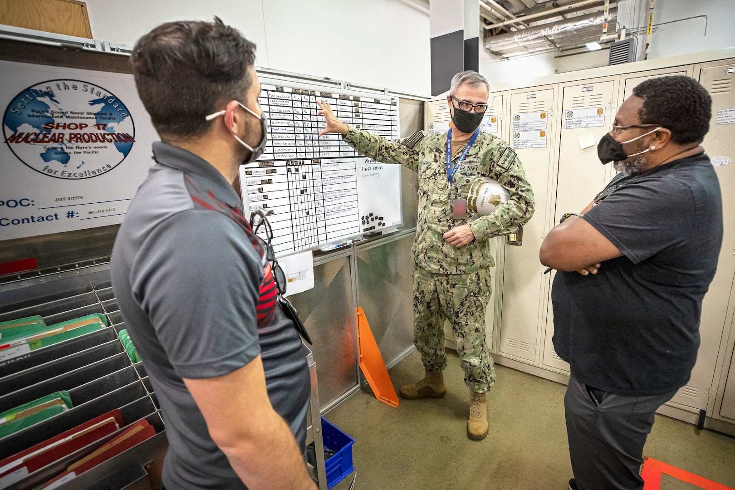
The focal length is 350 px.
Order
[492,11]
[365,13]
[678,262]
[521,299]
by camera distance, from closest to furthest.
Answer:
[678,262] < [521,299] < [365,13] < [492,11]

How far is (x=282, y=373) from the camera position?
82 centimetres

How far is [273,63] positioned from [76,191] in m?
1.70

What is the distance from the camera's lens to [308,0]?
8.68ft

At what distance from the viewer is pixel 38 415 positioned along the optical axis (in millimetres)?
878

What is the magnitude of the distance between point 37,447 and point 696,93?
2.02 m

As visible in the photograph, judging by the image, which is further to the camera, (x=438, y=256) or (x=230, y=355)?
(x=438, y=256)

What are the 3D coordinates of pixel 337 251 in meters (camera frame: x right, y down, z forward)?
(-0.18, 0.04, 2.11)

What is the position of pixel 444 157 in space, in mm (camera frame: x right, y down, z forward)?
(440, -500, 1999)

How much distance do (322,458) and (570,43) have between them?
7.38 metres

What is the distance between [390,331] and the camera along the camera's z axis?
2686 millimetres

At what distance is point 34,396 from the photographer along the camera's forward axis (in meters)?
0.95

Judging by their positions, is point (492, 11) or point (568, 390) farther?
point (492, 11)

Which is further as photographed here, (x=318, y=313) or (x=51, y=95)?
(x=318, y=313)

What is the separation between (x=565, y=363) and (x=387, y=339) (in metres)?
1.23

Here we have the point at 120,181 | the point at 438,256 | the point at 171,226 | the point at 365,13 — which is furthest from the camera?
the point at 365,13

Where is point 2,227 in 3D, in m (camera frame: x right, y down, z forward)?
(-1.13, -0.06, 1.08)

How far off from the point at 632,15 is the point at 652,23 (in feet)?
1.04

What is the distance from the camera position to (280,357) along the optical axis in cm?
82

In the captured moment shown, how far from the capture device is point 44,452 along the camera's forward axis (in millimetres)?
819

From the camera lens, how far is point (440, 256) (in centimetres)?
196

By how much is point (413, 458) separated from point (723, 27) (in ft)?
21.9

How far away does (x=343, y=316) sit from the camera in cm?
223
